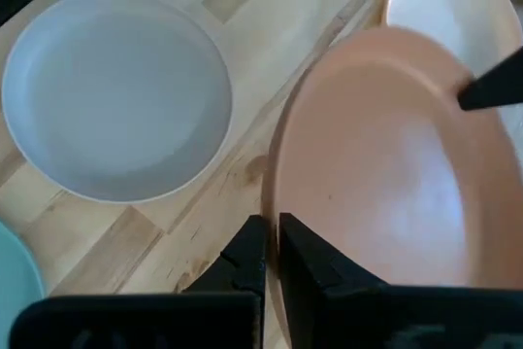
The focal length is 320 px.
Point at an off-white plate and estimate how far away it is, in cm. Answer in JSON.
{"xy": [117, 89], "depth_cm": 28.3}
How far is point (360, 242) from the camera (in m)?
0.15
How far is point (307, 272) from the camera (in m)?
0.07
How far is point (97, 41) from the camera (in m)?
0.28
